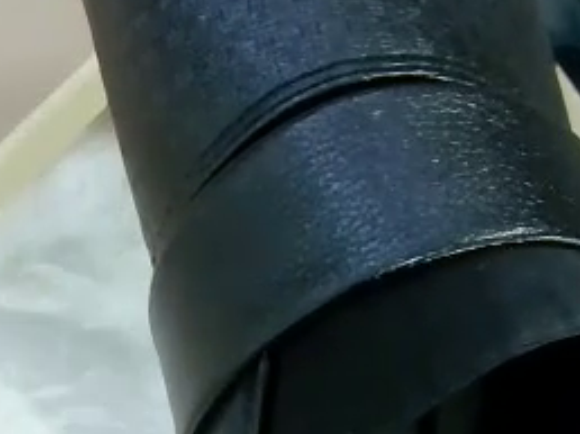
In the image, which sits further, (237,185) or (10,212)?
(10,212)

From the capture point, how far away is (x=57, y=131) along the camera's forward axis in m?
0.253

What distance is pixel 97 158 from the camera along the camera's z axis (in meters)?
0.281

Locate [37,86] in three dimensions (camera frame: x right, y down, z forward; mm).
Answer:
(-110, -60, 348)

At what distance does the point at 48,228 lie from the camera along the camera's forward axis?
26.9 centimetres

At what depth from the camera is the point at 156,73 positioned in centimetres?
10.9

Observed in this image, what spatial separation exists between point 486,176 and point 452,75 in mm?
17

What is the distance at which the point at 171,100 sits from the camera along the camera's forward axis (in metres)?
0.106

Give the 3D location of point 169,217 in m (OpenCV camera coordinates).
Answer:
(-0.015, 0.000, 0.105)

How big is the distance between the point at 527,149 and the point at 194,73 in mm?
43

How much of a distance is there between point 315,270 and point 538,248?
25 millimetres

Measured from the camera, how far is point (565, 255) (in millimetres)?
88

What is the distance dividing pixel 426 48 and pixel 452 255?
0.029 meters

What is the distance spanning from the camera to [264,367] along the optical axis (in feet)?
0.286

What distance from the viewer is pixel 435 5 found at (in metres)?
0.104

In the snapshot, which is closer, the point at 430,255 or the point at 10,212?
the point at 430,255

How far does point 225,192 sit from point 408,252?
0.024m

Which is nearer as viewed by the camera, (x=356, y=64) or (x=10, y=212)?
(x=356, y=64)

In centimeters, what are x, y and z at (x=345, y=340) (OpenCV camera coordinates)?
(0.6, 1.3, 8.5)

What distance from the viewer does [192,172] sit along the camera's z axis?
0.103 metres
